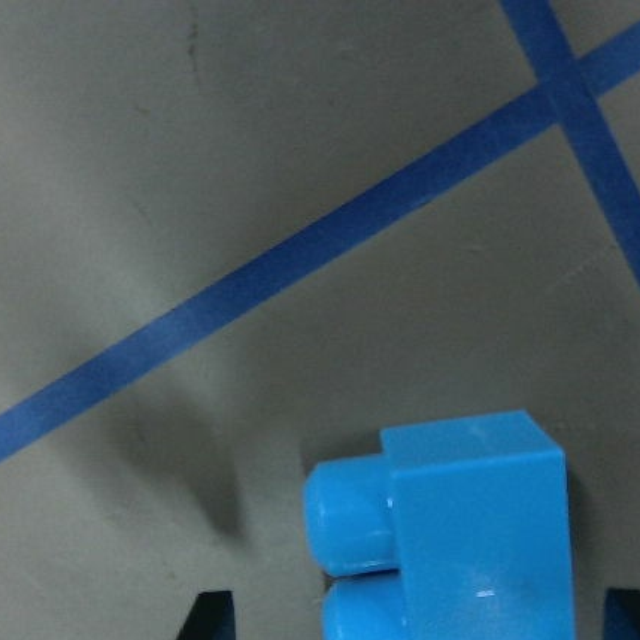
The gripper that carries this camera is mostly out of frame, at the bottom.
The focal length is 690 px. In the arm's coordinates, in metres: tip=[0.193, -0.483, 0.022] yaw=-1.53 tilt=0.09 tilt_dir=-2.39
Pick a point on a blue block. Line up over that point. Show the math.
Blue block: pixel (440, 530)
Spot straight below the gripper: (423, 609)
Error right in the picture: about 0.003 m
Error up in the picture: about 0.021 m
Picture right, in the arm's axes = (cos(yaw), sin(yaw)) = (cos(-1.53), sin(-1.53)) = (0.041, -0.999)
Picture up, in the arm's axes = (-sin(yaw), cos(yaw)) = (0.999, 0.041)
Move = error right * picture right + error up * picture up = 0.003 * (0.041, -0.999) + 0.021 * (0.999, 0.041) = (0.021, -0.002) m
Goal = tip + move = (0.193, -0.483) + (0.021, -0.002) = (0.214, -0.485) m
Distance to move = sqrt(0.021^2 + (-0.002)^2) = 0.021 m
Already lined up (within 0.02 m)? 0.021 >= 0.02, so no
